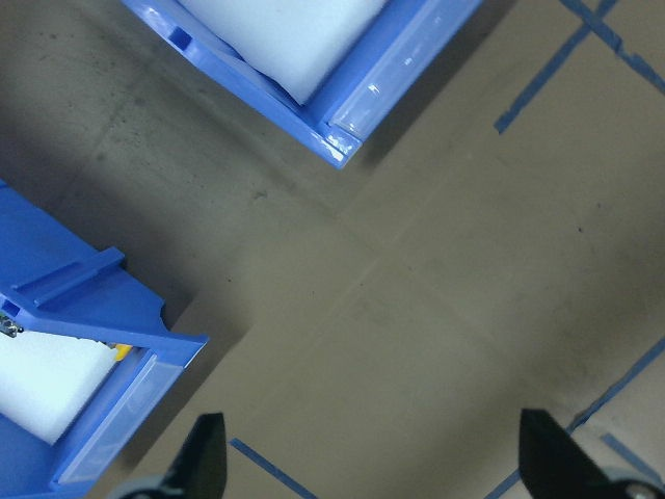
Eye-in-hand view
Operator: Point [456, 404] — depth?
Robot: 442 mm
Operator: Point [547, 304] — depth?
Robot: 414 mm
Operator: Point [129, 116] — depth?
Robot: 400 mm
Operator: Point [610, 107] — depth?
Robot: 373 mm
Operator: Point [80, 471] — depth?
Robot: 399 mm
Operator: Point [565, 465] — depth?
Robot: 116 mm
